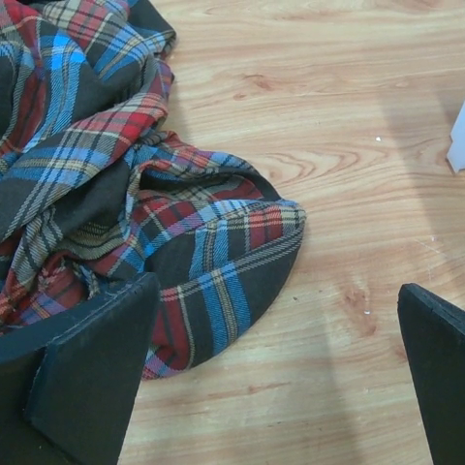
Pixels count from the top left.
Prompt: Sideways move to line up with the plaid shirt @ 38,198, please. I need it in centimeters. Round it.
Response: left: 10

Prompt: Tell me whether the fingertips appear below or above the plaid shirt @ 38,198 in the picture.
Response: below

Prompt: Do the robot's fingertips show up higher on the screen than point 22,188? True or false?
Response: false

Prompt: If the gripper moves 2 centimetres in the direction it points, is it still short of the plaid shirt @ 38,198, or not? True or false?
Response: true

